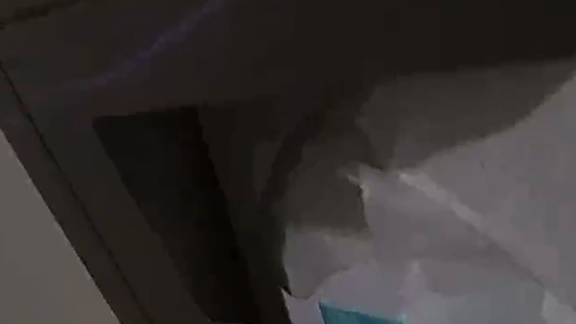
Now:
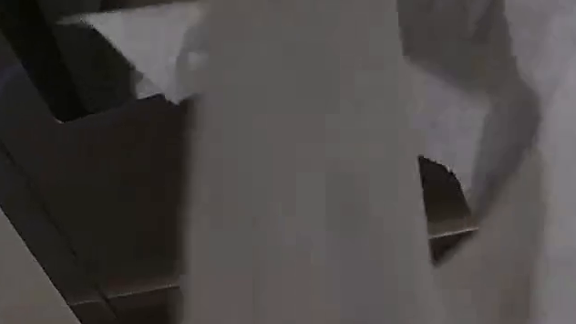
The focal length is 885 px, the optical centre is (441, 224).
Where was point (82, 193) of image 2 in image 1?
out of view
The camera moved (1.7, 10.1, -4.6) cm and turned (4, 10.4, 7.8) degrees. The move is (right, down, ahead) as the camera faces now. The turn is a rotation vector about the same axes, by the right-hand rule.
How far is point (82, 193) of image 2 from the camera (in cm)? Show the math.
Match in image 1: out of view, so can't triangulate
Estimated depth ≈ 33.2 cm
